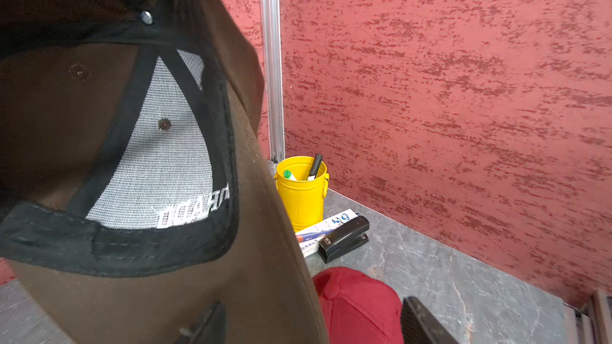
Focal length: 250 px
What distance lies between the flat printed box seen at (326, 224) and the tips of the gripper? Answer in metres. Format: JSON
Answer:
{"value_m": 0.403}
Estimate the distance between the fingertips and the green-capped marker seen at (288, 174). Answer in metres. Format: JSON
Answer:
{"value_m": 0.362}
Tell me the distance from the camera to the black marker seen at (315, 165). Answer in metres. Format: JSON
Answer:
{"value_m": 0.489}
